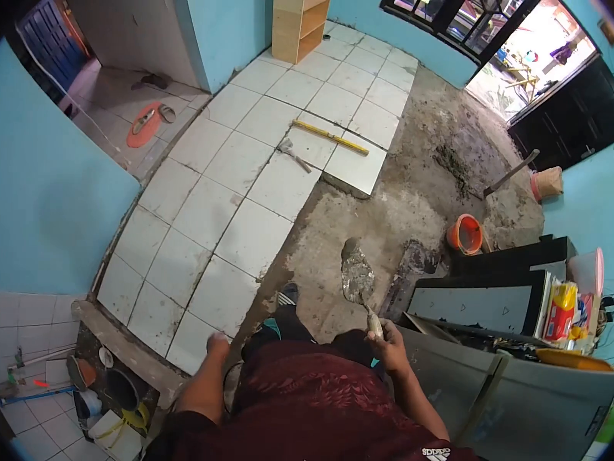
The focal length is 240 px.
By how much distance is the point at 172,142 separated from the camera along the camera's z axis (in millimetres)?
1445

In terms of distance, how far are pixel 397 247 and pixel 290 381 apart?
133.7 cm

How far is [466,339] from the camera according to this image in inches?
48.93

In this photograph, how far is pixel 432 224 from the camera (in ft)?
5.131

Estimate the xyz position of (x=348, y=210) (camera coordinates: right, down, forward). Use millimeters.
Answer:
(268, -129, 1524)

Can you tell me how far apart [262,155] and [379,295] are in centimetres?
117.6

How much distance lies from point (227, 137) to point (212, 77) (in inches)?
21.49

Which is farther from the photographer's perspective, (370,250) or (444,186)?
(444,186)

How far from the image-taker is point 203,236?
1347mm

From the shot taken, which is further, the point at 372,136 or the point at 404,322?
the point at 372,136

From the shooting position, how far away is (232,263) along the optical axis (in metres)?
1.346

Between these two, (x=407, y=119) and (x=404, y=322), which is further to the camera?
(x=407, y=119)

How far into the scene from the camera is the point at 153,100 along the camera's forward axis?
58.78 inches

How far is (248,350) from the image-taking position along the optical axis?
577 mm

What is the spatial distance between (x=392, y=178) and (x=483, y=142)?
4.649 feet

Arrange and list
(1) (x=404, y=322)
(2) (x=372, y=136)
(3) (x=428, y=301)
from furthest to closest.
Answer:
(2) (x=372, y=136) → (1) (x=404, y=322) → (3) (x=428, y=301)

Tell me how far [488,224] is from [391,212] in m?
1.005

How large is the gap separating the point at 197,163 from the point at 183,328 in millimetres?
1076

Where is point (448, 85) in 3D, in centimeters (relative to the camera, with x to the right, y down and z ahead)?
(168.7, -173.7, 207.0)

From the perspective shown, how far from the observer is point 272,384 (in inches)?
13.87

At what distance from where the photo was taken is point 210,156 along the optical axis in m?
1.450

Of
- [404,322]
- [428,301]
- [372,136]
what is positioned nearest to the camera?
[428,301]

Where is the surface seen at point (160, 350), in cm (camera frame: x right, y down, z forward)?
(-92.5, 75.0, 114.1)
